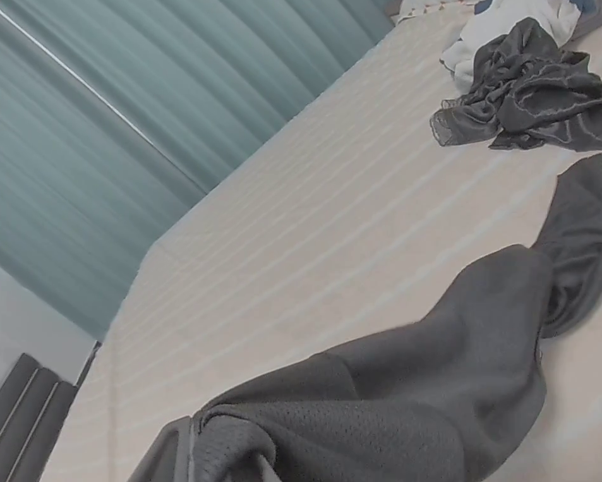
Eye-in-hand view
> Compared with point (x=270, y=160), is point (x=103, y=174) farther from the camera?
yes
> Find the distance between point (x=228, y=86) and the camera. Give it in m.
About 1.55 meters from the camera.
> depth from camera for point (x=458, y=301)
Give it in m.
Roughly 0.31 meters.
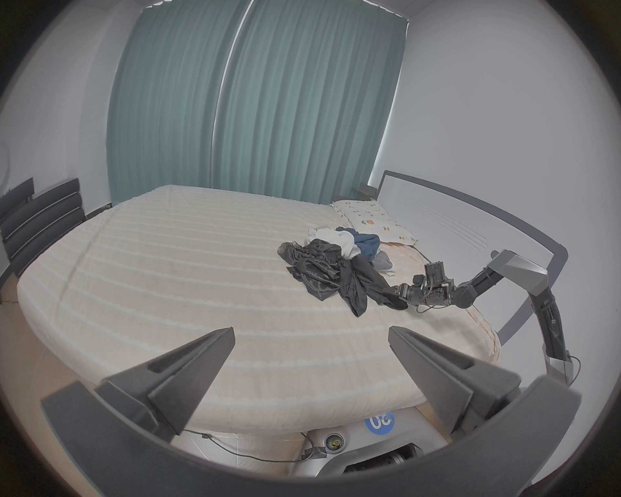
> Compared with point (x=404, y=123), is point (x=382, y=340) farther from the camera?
no
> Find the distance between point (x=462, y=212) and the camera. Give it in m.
About 0.67 meters from the camera.
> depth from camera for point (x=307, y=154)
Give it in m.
Roughly 1.57 meters.
